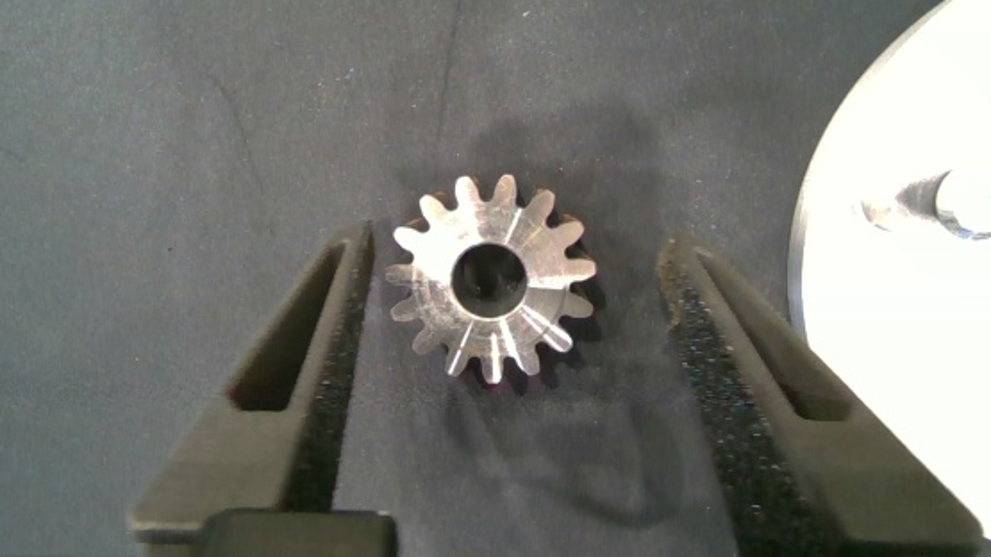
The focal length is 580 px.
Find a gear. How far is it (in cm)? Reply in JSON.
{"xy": [490, 277], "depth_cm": 13.1}
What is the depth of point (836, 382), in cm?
8.4
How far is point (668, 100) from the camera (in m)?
0.13
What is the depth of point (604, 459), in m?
0.15
